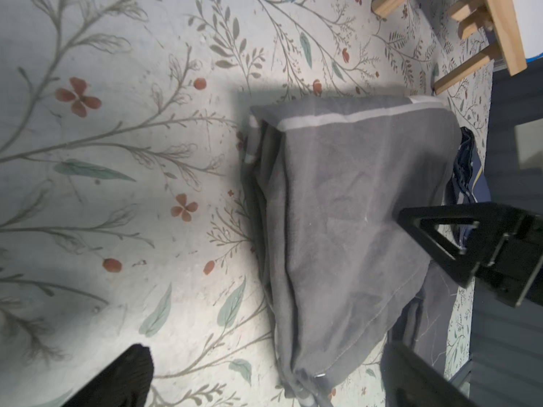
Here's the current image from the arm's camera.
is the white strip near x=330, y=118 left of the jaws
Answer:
No
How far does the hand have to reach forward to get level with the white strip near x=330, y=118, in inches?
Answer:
4 inches
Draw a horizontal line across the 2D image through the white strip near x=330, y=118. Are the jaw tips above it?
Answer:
No
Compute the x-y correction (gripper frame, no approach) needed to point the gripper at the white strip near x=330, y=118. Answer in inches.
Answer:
Right: 2 inches and up: 3 inches
